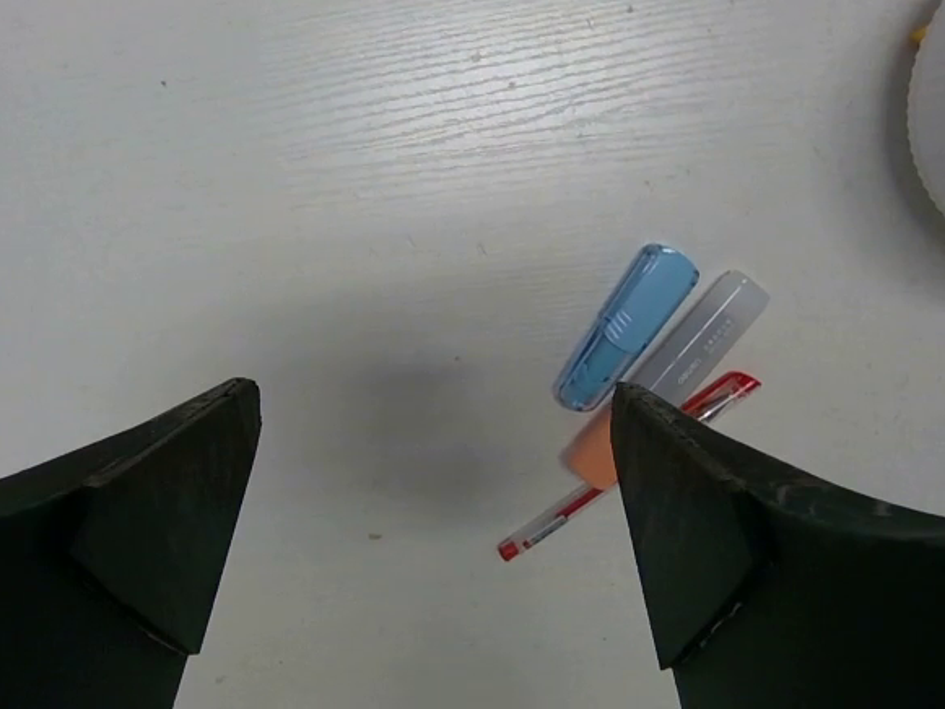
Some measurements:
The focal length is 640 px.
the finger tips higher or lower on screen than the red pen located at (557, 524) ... Higher
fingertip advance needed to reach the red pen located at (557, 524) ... 1.7 in
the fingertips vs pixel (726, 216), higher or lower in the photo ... Lower
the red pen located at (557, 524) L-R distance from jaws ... Right by 2.2 in
